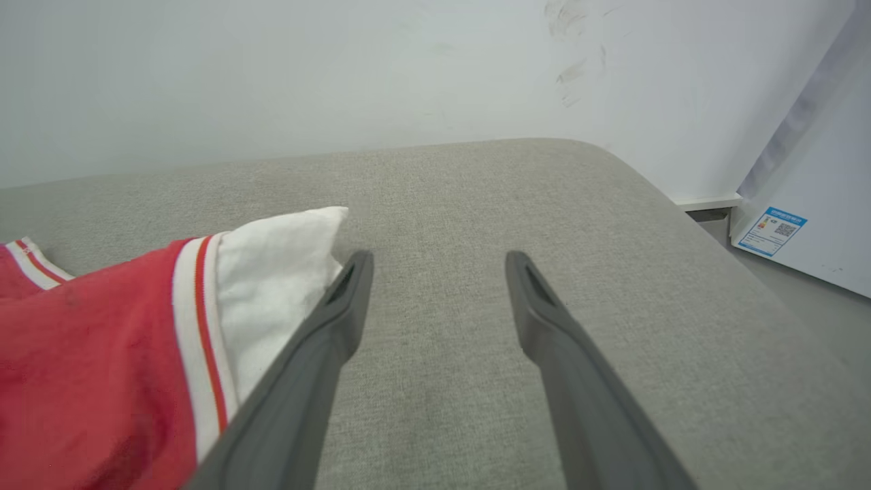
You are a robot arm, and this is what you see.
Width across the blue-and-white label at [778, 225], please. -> Approximately 0.104 meters
